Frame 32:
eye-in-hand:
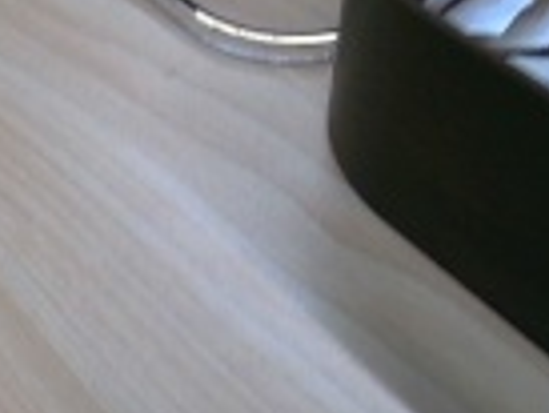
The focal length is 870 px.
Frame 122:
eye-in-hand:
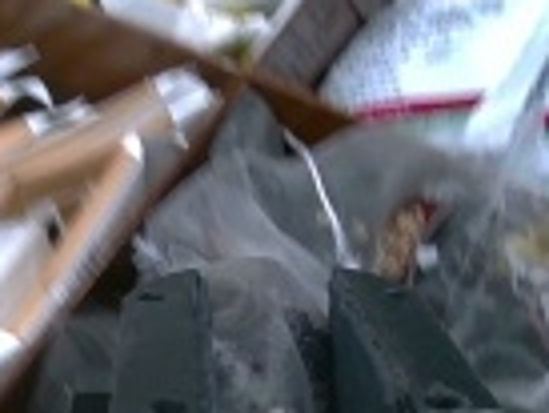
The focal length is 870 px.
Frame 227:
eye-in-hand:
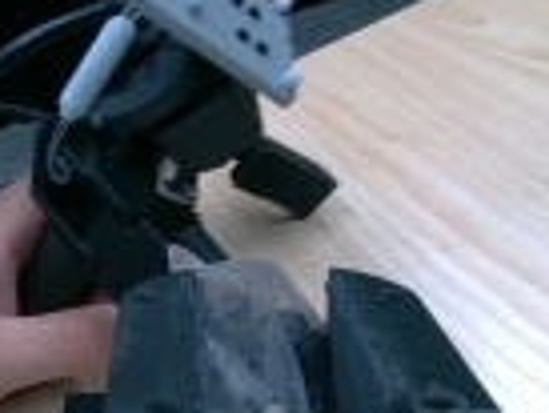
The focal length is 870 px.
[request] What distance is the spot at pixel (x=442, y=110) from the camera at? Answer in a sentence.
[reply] Seen from the camera, the spot at pixel (x=442, y=110) lies at a depth of 42.2 cm.
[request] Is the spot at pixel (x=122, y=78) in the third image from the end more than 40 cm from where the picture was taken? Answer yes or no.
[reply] no
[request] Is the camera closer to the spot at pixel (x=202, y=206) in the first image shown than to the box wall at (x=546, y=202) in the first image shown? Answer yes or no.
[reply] no
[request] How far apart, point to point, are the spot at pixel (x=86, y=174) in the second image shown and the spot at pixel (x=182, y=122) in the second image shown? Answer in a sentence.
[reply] Between the spot at pixel (x=86, y=174) in the second image shown and the spot at pixel (x=182, y=122) in the second image shown, the distance is 2.1 cm.
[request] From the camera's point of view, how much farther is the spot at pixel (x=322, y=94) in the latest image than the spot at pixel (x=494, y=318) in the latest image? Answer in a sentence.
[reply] The depth gap between the spot at pixel (x=494, y=318) in the latest image and the farther spot at pixel (x=322, y=94) in the latest image is 11.9 cm.
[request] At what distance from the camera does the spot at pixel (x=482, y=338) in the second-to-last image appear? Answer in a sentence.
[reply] Seen from the camera, the spot at pixel (x=482, y=338) in the second-to-last image lies at a depth of 15.5 cm.
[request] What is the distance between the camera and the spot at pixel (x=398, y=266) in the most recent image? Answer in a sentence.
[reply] In camera coordinates, the spot at pixel (x=398, y=266) in the most recent image has a depth of 35.0 cm.
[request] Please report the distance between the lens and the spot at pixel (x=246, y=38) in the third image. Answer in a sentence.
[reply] Measured from the camera, the spot at pixel (x=246, y=38) in the third image is 25.5 cm away.
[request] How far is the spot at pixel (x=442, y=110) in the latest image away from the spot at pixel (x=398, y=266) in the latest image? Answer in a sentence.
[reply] The vector from the spot at pixel (x=442, y=110) in the latest image to the spot at pixel (x=398, y=266) in the latest image has a length of 10.3 cm.
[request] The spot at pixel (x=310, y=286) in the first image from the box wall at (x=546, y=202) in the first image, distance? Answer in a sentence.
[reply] The vector from the spot at pixel (x=310, y=286) in the first image to the box wall at (x=546, y=202) in the first image has a length of 5.8 cm.
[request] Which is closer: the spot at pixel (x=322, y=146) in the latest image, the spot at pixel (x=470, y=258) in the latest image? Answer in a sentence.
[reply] Weighing the spot at pixel (x=322, y=146) in the latest image against the spot at pixel (x=470, y=258) in the latest image for camera distance, the nearer is the spot at pixel (x=470, y=258) in the latest image.
